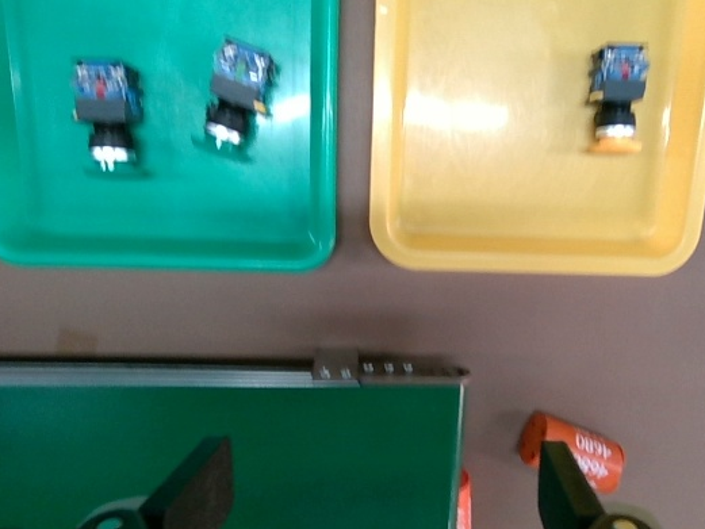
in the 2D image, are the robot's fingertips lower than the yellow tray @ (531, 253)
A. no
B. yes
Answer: B
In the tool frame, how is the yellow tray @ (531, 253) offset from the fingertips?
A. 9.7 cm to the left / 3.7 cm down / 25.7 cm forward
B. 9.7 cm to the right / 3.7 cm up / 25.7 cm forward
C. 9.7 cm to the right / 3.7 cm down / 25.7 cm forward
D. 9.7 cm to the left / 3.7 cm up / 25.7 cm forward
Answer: B
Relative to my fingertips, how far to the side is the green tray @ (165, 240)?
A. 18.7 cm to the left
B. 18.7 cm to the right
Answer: A
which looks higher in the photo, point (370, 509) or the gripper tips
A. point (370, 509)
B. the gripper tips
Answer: B
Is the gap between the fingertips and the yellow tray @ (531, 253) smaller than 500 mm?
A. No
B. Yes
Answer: B
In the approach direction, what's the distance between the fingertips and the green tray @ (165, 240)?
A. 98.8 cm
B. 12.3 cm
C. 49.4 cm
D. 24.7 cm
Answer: D
